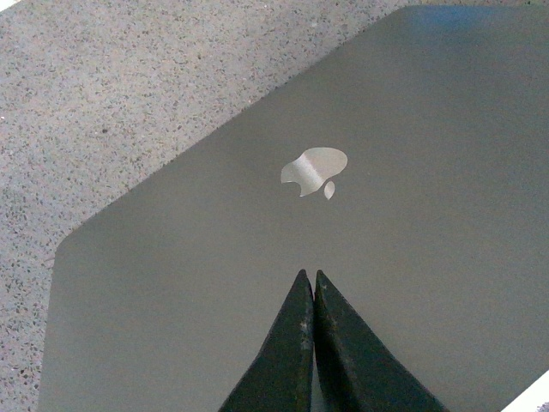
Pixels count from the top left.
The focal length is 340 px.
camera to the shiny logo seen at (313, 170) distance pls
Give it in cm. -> I'd say 22.4 centimetres.
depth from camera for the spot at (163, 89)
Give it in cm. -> About 26.6 centimetres.
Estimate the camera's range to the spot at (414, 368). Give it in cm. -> The spot at (414, 368) sits about 16.0 centimetres away.
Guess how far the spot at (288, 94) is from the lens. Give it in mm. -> Maybe 250 millimetres.
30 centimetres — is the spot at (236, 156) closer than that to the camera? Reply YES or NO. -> YES
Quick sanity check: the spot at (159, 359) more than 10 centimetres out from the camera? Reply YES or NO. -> YES
